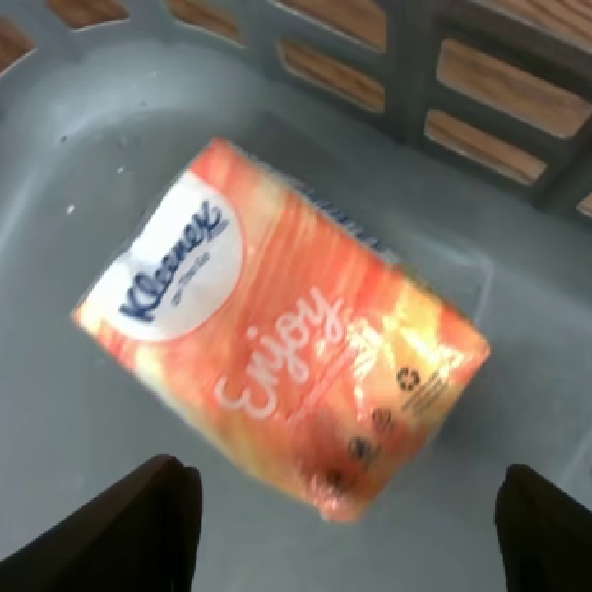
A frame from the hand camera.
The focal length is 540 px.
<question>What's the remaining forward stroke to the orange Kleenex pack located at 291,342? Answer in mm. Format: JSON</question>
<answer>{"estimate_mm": 21}</answer>
